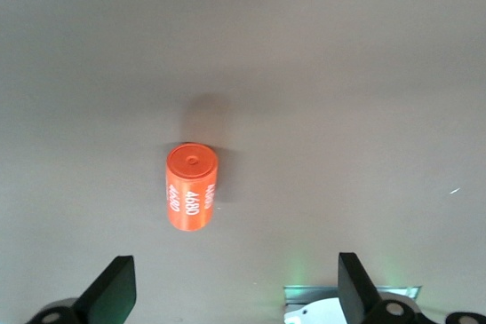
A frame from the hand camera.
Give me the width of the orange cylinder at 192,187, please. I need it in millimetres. 44 mm
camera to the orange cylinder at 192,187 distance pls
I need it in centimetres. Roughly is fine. 30 cm
